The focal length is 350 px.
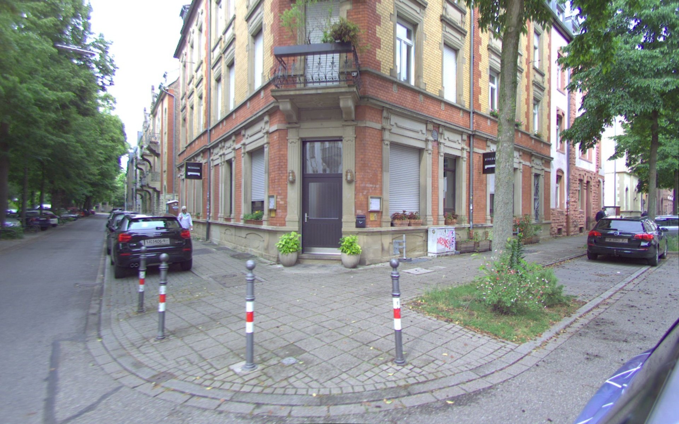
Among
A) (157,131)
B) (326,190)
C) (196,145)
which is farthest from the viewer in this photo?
(157,131)

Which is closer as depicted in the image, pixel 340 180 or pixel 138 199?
pixel 340 180

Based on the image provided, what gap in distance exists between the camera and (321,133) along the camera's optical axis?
9.59 m

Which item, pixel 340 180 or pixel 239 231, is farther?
pixel 239 231

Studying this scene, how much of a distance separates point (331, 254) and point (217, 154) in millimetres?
7950

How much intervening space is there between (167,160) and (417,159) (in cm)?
2467

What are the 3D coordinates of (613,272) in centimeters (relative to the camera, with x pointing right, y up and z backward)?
(727, -162, -917)

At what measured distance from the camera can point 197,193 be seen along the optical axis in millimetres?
18449

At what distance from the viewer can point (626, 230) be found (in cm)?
1081

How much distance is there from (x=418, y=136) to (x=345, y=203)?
344 cm

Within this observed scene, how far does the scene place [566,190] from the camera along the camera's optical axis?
21.2 metres

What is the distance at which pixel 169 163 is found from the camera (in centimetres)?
2942

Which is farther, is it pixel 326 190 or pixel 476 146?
pixel 326 190

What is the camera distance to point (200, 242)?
1584cm

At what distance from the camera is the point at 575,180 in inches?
851

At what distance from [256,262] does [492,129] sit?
1054 cm

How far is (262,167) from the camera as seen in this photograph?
1121 centimetres

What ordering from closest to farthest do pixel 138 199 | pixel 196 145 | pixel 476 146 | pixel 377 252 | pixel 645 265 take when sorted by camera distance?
pixel 377 252
pixel 645 265
pixel 476 146
pixel 196 145
pixel 138 199

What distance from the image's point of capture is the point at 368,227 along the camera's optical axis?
9303mm

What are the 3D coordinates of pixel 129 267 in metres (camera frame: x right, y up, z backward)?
(-5.19, -1.45, -8.87)

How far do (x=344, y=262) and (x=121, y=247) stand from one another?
17.3 feet

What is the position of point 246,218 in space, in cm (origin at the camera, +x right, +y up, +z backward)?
(-298, -34, -1184)

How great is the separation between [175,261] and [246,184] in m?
3.75
